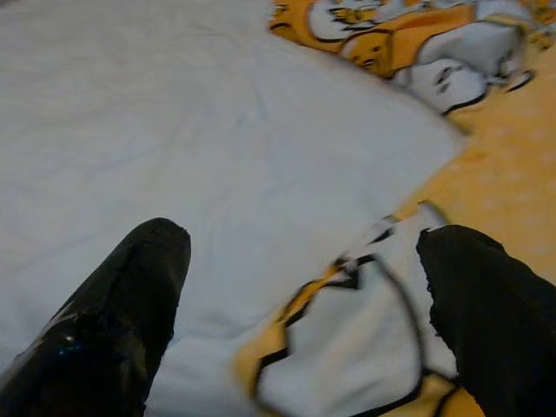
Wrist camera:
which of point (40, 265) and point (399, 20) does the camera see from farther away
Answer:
Farther: point (399, 20)
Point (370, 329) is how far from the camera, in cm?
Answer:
Roughly 22.9 cm.
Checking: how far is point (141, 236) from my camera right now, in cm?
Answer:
I'd estimate 8.5 cm.
